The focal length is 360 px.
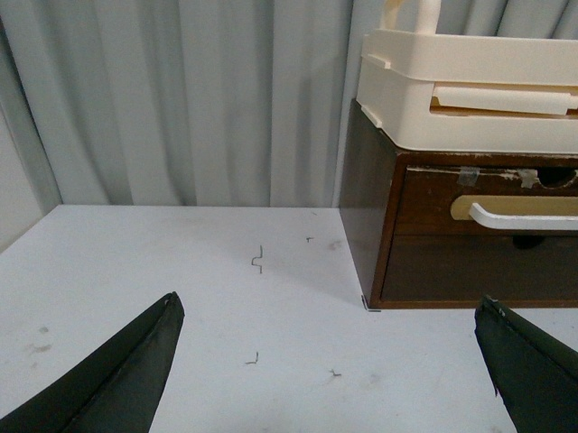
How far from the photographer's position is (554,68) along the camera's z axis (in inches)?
12.96

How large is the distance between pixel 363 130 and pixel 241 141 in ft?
0.749

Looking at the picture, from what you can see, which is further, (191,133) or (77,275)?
(191,133)

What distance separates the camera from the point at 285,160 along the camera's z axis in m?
0.646

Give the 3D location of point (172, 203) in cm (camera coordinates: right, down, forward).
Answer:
(-22.1, -3.5, 68.8)

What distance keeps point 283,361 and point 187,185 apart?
0.407 metres

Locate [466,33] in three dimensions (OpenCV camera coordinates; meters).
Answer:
(0.273, -0.289, 0.548)

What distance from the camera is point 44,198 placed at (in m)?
0.649

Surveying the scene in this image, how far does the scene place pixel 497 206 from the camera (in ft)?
1.253

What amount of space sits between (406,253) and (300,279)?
163 mm

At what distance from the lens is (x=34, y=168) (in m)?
0.618

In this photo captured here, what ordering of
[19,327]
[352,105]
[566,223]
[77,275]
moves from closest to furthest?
[566,223]
[19,327]
[77,275]
[352,105]

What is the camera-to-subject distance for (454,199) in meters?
0.381

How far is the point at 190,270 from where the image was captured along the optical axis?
1.748 feet

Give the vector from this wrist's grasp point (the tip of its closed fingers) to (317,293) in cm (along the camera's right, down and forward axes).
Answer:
(3.0, 7.7, 39.0)

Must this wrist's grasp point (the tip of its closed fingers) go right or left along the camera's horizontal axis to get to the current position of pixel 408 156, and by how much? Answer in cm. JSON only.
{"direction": "right", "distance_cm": 11.1}

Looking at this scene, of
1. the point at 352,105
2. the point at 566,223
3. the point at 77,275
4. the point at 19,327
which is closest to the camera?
the point at 566,223

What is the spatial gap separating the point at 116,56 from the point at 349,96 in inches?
14.40

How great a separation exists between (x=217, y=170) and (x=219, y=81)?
0.515 feet

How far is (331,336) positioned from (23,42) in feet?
1.999

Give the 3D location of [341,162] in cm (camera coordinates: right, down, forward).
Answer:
(9.5, -10.6, 64.9)

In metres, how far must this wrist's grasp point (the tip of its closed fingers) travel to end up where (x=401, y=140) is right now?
0.302

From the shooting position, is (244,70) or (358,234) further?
(244,70)

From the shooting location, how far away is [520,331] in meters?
0.083

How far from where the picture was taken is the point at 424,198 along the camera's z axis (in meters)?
0.380

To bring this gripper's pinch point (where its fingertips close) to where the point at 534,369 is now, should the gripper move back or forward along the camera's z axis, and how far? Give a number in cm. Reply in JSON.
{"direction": "back", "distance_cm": 2.3}

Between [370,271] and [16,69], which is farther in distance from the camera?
[16,69]
